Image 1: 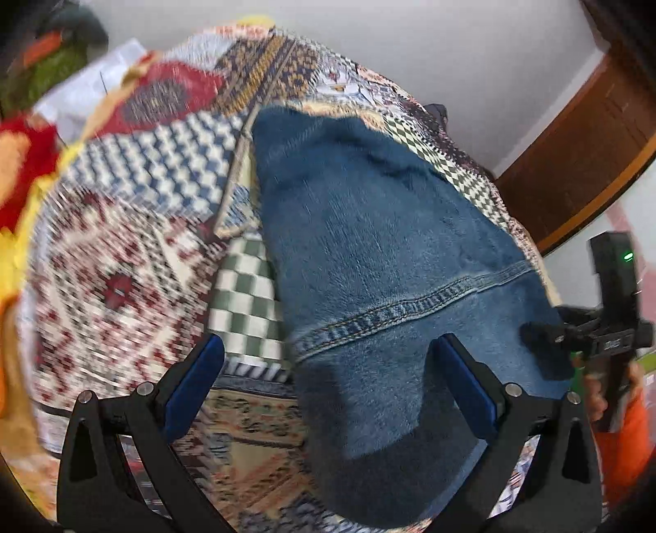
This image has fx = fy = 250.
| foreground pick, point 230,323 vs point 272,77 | Point 230,323. |
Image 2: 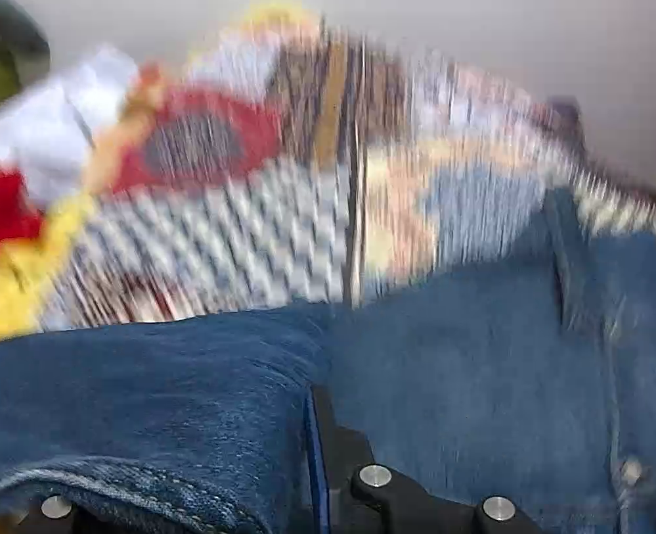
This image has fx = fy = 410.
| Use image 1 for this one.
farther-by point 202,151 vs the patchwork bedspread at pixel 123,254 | 42mm. |
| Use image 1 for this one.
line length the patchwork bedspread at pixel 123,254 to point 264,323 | 149mm. |
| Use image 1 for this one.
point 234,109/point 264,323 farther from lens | Point 234,109. |
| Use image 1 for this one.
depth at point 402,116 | 350mm. |
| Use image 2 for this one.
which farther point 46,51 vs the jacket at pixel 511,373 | Point 46,51. |
